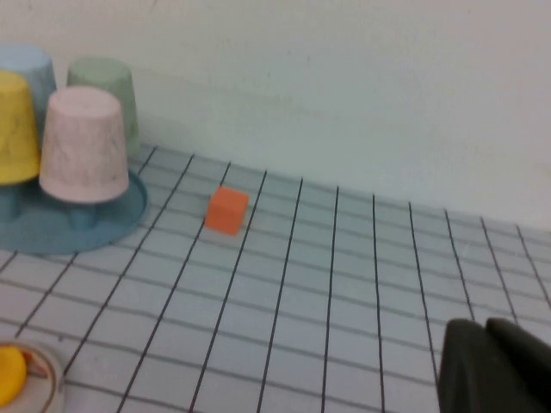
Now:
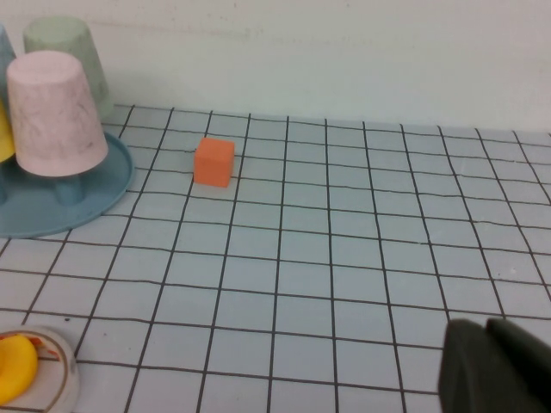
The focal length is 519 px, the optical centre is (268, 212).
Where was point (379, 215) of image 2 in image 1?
[379, 284]
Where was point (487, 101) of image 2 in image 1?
[494, 193]
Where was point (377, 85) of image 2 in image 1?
[390, 162]
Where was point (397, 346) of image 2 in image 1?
[385, 412]
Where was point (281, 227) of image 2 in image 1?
[283, 281]
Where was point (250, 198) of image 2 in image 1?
[256, 249]
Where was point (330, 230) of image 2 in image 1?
[330, 291]
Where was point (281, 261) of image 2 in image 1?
[280, 314]
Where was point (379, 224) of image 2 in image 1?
[379, 292]
